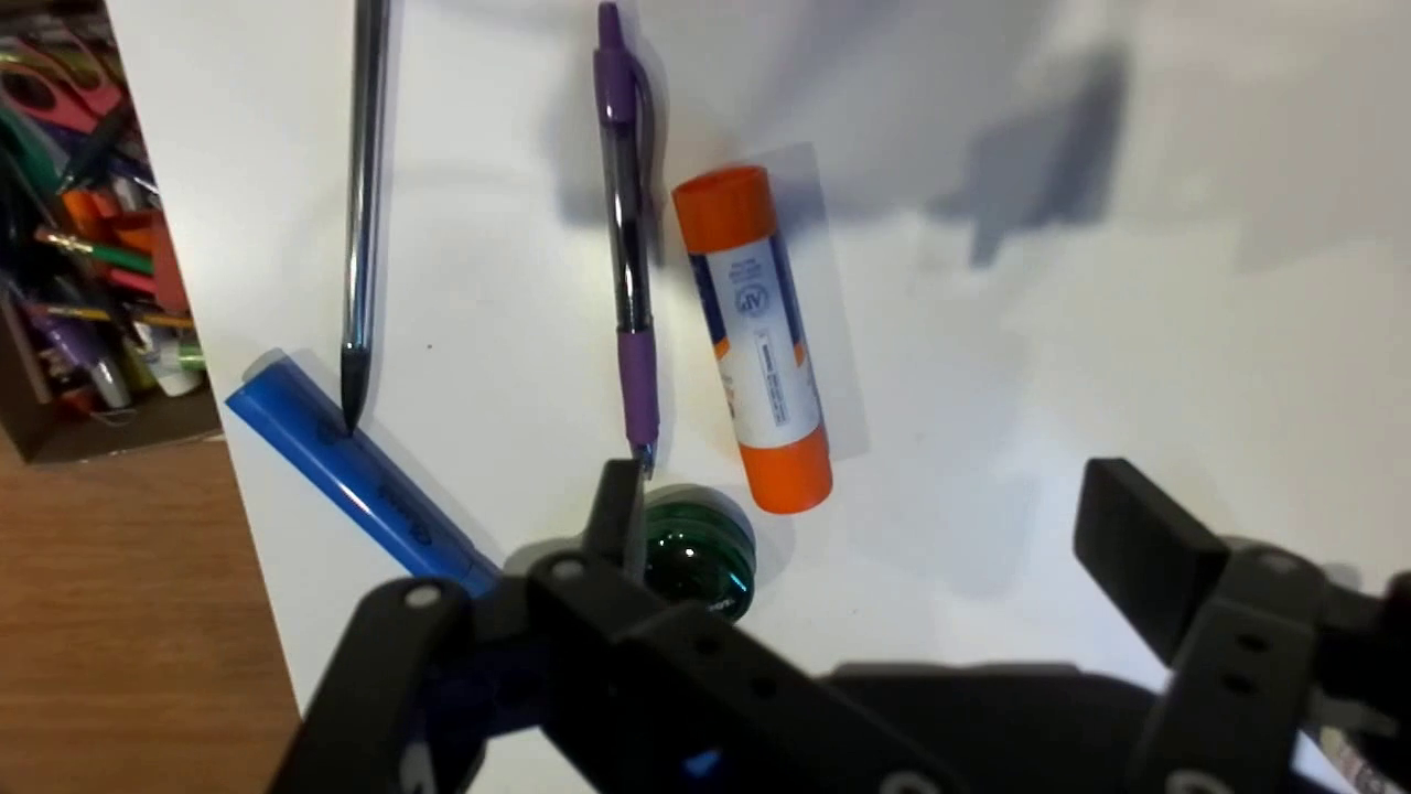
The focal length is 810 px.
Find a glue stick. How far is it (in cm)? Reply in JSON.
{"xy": [763, 341], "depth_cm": 23.0}
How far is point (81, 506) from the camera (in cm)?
114.7
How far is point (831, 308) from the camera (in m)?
0.26
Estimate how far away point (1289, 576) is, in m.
0.11
